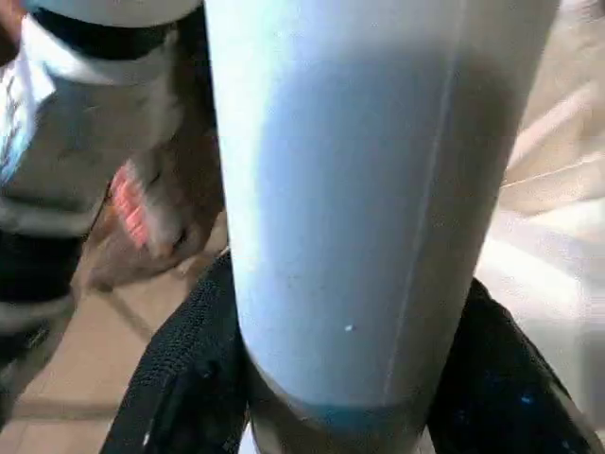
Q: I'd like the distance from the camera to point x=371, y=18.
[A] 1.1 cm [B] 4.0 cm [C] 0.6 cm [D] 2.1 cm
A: B
